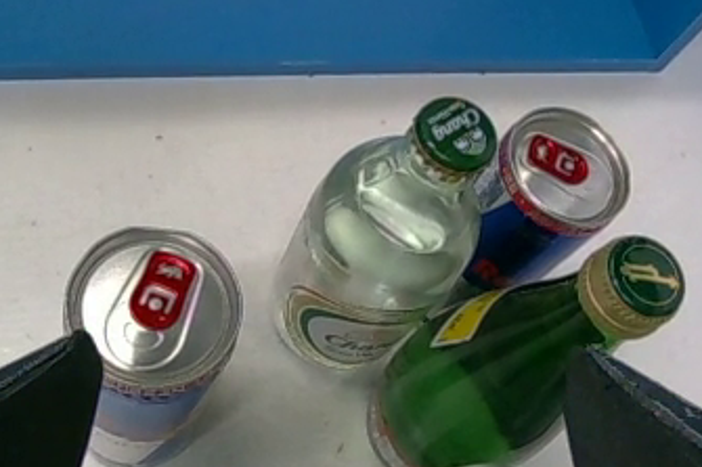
Measured from the fingertips, the green bottle at (470, 394) is 155 millimetres away.
From the fingertips, the distance to the green cap at (451, 128) comes to 126 millimetres.
The off-center distance of the can at (151, 292) from the gripper centerline is 57 millimetres left.
To be level with the can at (151, 292), the gripper must still advance 66 millimetres.
